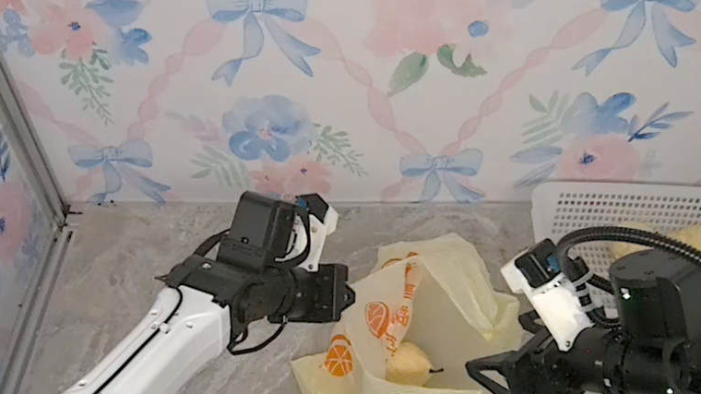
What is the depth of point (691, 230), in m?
1.125
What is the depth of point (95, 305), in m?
1.105
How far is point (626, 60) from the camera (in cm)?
105.0
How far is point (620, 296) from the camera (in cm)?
53.4
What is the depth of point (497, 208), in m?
1.252
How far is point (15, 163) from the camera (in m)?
1.146
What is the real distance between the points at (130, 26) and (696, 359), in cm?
87.8
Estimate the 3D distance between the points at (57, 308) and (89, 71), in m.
0.378
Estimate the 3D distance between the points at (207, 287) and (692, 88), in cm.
87.8
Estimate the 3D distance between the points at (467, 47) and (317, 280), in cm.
48.7
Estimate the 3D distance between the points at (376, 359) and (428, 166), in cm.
45.2
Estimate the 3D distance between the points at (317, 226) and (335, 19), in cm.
38.0
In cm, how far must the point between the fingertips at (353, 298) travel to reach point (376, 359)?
9.1
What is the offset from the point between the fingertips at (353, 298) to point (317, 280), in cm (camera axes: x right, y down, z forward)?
-4.1, -2.2, -9.1
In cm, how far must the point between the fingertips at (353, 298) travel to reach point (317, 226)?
11.8
